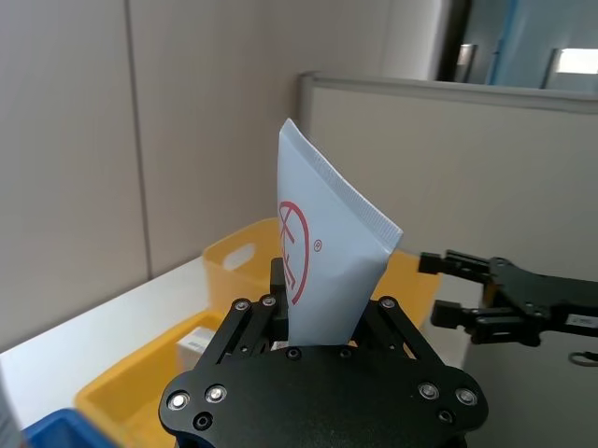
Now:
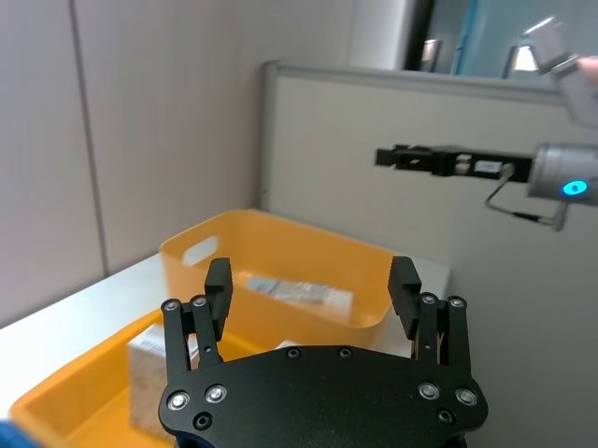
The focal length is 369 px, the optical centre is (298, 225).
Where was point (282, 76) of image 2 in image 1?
[318, 87]
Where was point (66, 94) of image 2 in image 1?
[122, 110]
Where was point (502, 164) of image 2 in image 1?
moved
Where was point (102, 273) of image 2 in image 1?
[146, 276]
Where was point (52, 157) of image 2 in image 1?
[108, 168]
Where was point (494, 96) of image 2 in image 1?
[534, 106]
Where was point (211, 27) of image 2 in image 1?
[252, 42]
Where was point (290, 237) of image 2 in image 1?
hidden
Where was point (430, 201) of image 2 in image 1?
[465, 210]
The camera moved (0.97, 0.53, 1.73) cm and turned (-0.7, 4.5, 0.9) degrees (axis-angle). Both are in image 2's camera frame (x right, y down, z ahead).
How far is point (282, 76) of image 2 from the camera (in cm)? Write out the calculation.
In image 1: (318, 87)
Lens distortion: small
Without the rotation = (318, 87) rotated by (0.7, -4.5, -0.9) degrees = (287, 82)
Parallax in y = 82 - 76 = 6 px, too small to triangulate
Estimated depth ≈ 76.3 cm
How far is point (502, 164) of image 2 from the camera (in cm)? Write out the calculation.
In image 1: it moved, so can't triangulate
Estimated depth ≈ 35.1 cm
